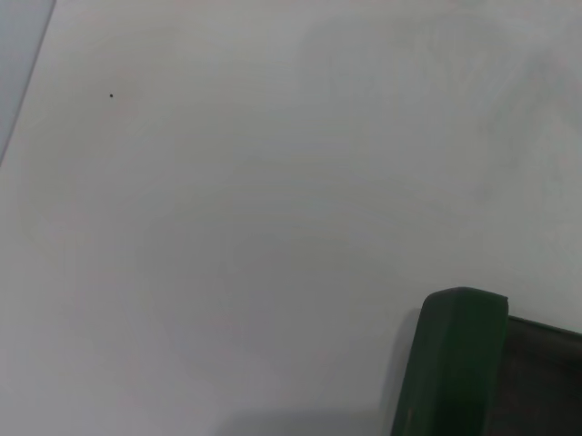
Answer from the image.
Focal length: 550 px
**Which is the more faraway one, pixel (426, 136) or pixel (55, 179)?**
Pixel (55, 179).

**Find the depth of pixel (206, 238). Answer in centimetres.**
About 32 centimeters.

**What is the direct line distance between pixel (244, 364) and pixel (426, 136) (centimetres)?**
About 16 centimeters.

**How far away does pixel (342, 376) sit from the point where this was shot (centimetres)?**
About 28 centimeters.

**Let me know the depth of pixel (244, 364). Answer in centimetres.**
About 29 centimeters.

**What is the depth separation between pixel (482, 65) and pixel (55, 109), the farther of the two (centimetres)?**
About 6 centimeters.

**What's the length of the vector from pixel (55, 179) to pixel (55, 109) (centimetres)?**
About 5 centimeters.

